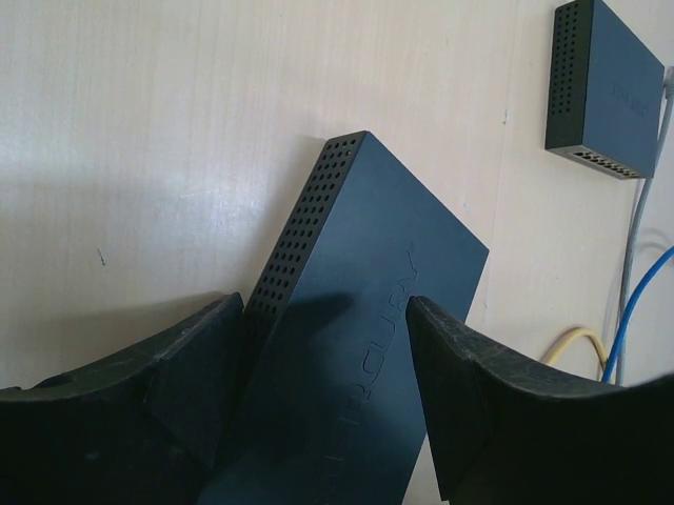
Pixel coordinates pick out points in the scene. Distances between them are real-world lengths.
The distance from the point at (533, 479) to the point at (393, 387) is 4.4 in.
From where the picture was taken, the point at (528, 349) is about 11.6 in away.
Relative to the point at (79, 371), the point at (393, 387) is further back by 3.5 in.
Relative to the point at (533, 479), the point at (603, 156) is further back by 9.2 in.
The distance from the point at (602, 38) to the point at (603, 156) is 3.1 in.
The camera sees the point at (251, 49) at a depth of 5.9 in.
In this image, the depth of the point at (602, 38) is roughly 10.8 in.
Between the point at (251, 49) and the point at (79, 371), the distance is 4.8 in.
